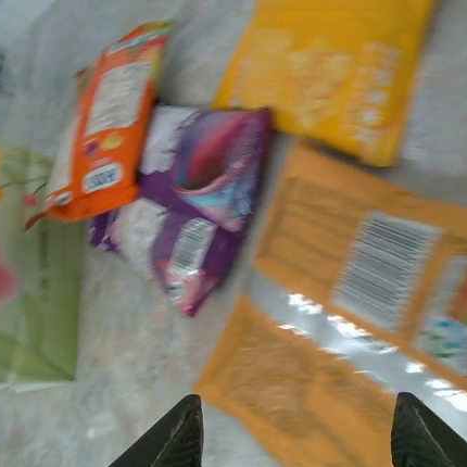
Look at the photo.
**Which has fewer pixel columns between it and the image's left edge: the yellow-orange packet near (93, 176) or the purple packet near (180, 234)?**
The yellow-orange packet.

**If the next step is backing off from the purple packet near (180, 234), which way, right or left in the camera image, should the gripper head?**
Right.

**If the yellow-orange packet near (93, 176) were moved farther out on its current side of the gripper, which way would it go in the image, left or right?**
Left.

